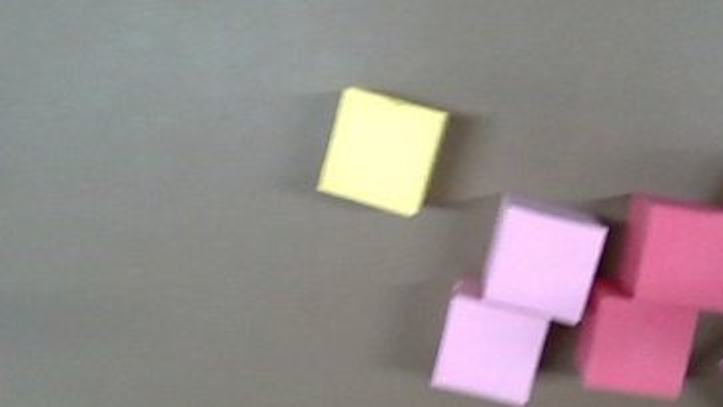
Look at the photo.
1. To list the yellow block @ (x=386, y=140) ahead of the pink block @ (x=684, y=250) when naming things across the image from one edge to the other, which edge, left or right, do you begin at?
left
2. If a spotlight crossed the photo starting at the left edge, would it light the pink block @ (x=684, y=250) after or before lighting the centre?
after
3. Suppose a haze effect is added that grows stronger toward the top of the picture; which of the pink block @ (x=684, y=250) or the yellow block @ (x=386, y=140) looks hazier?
the yellow block
